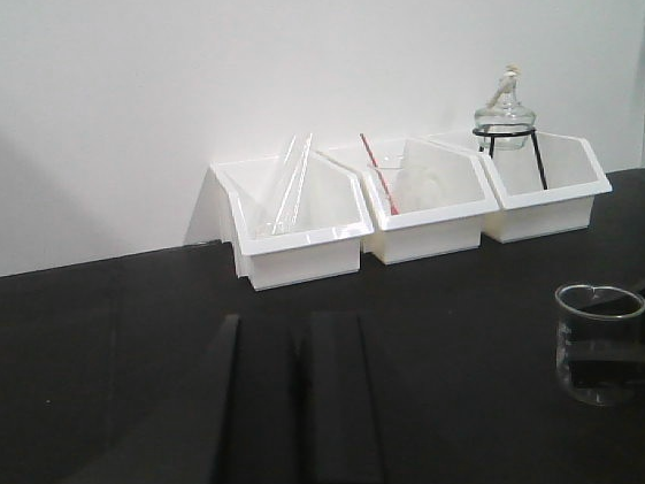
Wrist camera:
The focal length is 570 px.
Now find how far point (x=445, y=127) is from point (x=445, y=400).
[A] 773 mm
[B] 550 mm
B
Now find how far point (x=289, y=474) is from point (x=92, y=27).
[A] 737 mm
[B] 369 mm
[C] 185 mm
A
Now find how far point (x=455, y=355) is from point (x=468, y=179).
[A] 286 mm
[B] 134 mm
A
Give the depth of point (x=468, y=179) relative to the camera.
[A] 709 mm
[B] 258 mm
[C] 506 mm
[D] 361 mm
A
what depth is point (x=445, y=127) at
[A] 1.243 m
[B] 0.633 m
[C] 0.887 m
C
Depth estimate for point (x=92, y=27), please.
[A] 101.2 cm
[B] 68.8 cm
B
